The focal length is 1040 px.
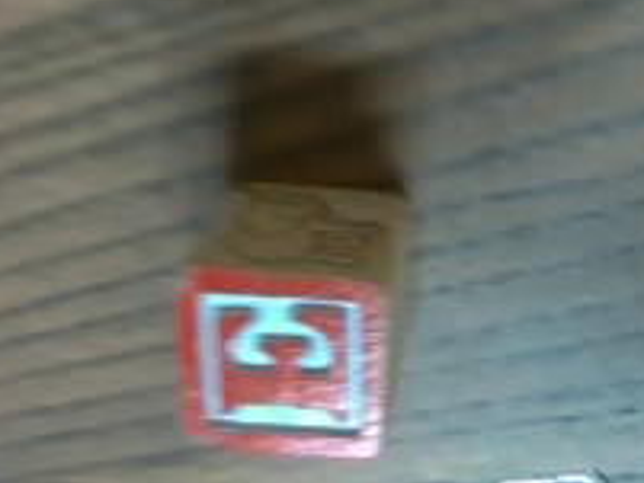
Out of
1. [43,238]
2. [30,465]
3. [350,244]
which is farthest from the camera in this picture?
[30,465]

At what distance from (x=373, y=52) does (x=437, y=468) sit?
0.08m

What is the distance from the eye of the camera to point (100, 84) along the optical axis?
6.73 inches

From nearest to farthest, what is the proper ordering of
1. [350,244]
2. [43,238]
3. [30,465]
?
[350,244]
[43,238]
[30,465]

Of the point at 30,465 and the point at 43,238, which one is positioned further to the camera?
the point at 30,465

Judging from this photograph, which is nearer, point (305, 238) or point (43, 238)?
point (305, 238)

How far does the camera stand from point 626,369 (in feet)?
0.58

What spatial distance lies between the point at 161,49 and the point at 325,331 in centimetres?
5.3

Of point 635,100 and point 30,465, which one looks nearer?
point 635,100

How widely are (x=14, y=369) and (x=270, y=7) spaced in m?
0.09

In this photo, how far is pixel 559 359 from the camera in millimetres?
178

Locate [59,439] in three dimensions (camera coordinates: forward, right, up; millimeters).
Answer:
(205, -49, -37)

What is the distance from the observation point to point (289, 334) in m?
0.15

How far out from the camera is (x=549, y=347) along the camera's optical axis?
6.98 inches

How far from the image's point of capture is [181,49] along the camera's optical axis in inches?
6.52

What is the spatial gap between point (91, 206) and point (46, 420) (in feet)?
0.15

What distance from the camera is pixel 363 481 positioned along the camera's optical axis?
0.646 feet

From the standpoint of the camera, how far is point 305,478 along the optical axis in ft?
0.65

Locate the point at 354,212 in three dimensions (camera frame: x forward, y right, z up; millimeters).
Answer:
(164, 5, 5)

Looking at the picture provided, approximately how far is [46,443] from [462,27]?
113 millimetres

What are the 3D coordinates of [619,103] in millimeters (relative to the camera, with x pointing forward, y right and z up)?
(156, 46, 21)

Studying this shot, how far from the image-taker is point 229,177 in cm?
17.4

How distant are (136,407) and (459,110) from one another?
0.08 meters
